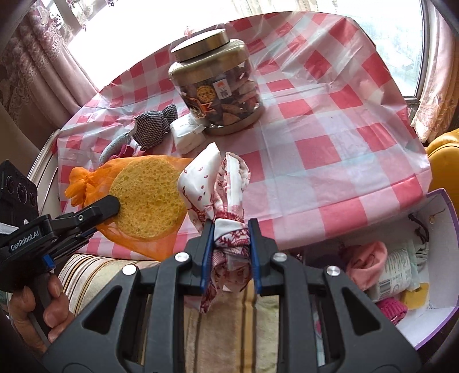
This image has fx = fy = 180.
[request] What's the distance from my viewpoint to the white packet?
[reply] 294 millimetres.
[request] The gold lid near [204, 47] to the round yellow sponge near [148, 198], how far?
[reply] 214 millimetres.
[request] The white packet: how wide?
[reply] 59 millimetres.
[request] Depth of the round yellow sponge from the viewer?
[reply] 148 millimetres.
